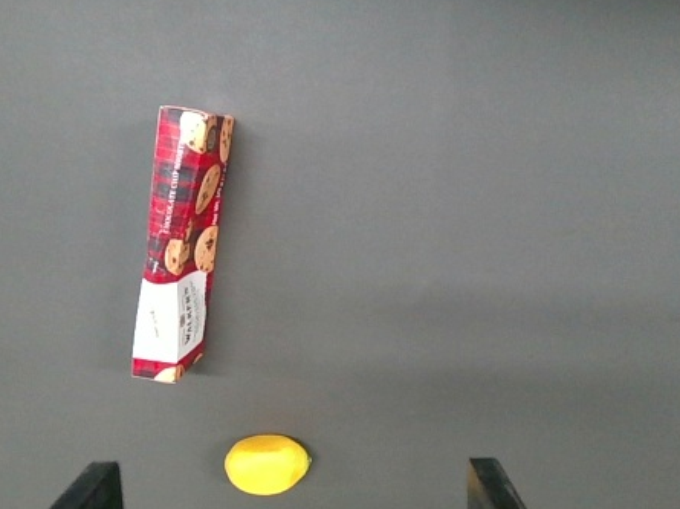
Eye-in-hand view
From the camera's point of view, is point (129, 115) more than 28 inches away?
no

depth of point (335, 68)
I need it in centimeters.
53.6 centimeters

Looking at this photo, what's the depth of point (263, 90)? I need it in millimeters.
538 millimeters

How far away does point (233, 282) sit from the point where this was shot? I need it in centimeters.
57.1 centimeters

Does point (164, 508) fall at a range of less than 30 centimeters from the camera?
no

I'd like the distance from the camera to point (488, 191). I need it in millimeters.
560 millimeters

